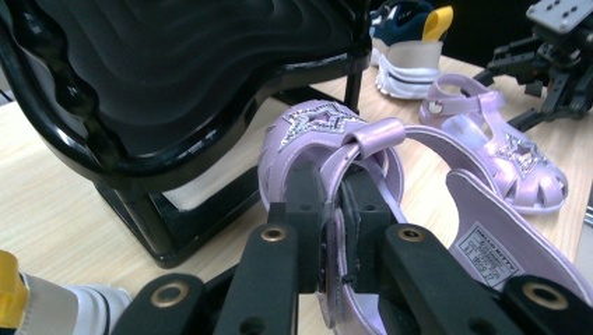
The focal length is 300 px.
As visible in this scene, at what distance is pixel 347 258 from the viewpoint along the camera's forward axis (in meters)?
0.083

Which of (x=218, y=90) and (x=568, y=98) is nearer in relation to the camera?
(x=218, y=90)

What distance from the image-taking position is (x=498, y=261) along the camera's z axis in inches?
4.13

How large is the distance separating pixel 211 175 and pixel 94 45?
0.478ft

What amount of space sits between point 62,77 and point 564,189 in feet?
1.181

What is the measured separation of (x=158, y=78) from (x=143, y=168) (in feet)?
0.247

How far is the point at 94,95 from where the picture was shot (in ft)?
0.472

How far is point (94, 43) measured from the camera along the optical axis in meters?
0.205

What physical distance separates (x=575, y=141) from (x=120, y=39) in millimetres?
473

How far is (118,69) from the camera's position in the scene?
203 millimetres

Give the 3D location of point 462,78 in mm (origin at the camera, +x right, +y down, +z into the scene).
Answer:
(188, -101, 343)

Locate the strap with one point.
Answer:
(333,169)

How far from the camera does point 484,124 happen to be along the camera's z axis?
30.6 cm

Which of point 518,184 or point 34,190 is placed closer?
point 518,184

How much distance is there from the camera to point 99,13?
0.713 feet

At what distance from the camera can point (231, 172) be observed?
0.309m

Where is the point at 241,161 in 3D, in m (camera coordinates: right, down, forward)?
(-0.059, -0.007, 0.321)

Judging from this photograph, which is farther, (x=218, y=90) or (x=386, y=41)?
(x=386, y=41)
